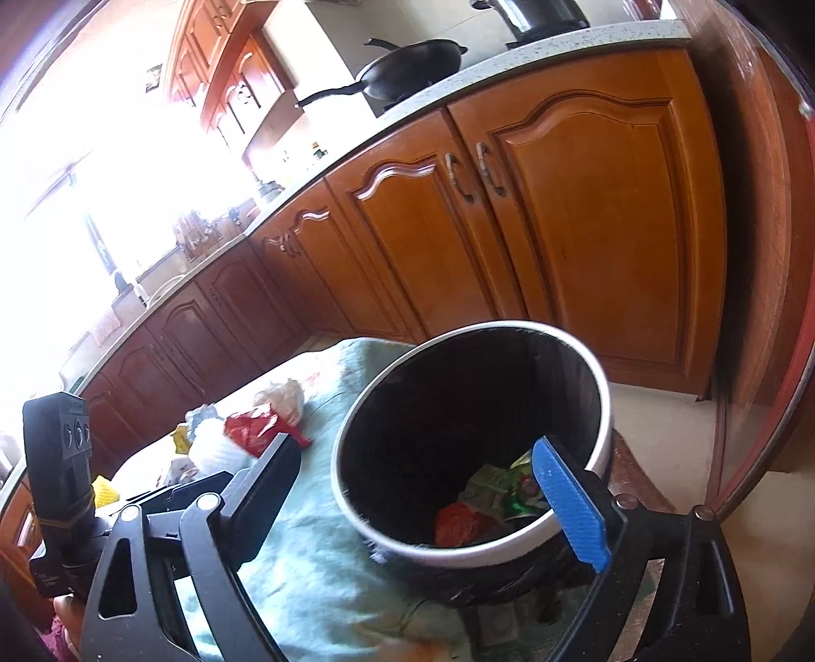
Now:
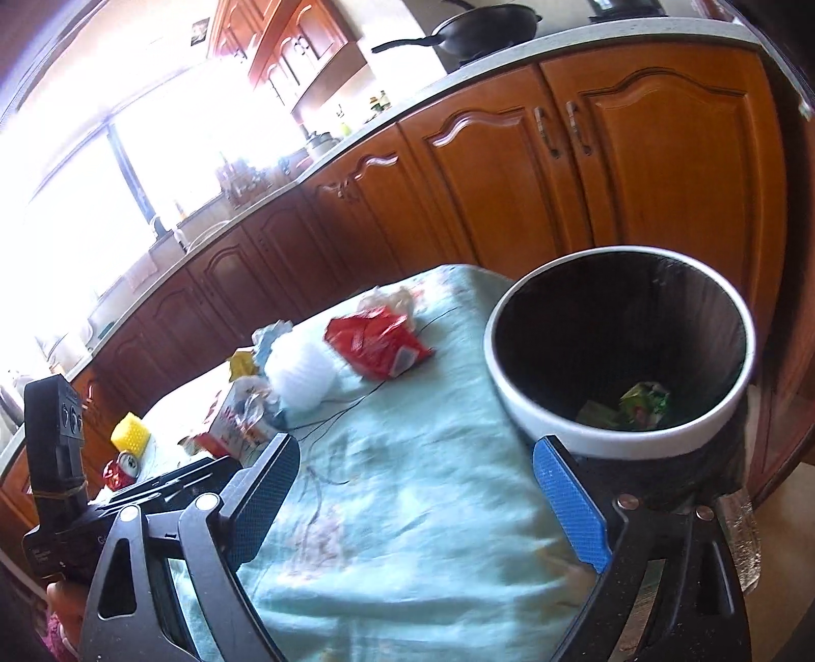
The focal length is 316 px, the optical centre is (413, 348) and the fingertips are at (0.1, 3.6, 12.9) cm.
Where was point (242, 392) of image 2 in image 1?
[177, 470]
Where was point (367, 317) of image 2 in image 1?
[250, 417]
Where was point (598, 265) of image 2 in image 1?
[467, 344]
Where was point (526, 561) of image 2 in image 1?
[345, 630]
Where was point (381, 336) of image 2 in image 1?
[260, 435]
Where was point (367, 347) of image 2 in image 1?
[253, 442]
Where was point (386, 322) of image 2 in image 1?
[264, 422]
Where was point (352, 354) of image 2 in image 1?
[244, 447]
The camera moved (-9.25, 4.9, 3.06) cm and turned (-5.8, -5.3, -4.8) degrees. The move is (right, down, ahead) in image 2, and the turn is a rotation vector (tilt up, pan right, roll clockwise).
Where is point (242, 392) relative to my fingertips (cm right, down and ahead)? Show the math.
Match in image 1: (177, 470)
Lens distortion: too large to triangulate
Depth by eye ≈ 28.9 cm
Right of the camera ≈ -17.7 cm
Down from the camera ≈ 4.6 cm
From the fingertips = (right, down, depth) - fingertips = (-17.7, 4.6, 28.9) - (0.1, 3.6, 12.9) = (-17.8, 1.0, 16.0) cm
Between the fingers? no
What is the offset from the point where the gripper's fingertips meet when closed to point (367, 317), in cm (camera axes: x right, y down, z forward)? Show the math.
Match in image 1: (250, 417)
Lens distortion: too large to triangulate
Depth by eye ≈ 24.8 cm
Right of the camera = (x - centre x) × depth / focal length = (367 - 413) × 24.8 / 316 = -3.6 cm
Down from the camera = (y - centre y) × depth / focal length = (317 - 348) × 24.8 / 316 = -2.4 cm
From the fingertips = (right, down, depth) - fingertips = (-3.6, -2.4, 24.8) - (0.1, 3.6, 12.9) = (-3.7, -6.0, 11.9) cm
Between the fingers? no
